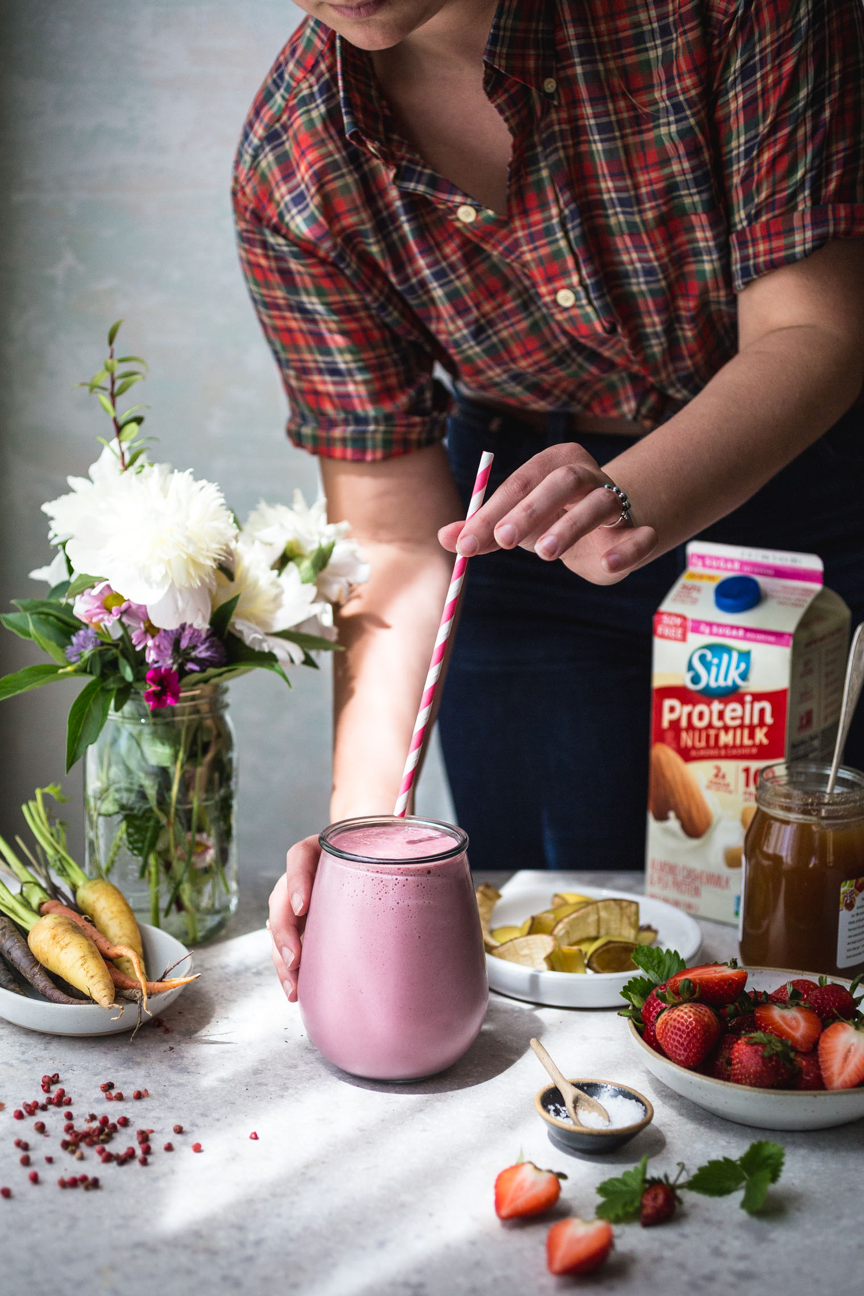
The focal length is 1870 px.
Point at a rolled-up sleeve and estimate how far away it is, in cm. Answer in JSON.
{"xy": [337, 350], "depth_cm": 119.8}
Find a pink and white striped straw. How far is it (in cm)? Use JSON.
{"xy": [439, 647], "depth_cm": 90.5}
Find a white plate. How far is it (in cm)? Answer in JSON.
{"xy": [572, 983], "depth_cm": 95.4}
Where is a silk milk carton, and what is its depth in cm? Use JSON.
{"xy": [733, 709], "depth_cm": 107.5}
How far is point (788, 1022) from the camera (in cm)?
84.5
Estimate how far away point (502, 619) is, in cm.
134.7
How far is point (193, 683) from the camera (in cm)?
101.2
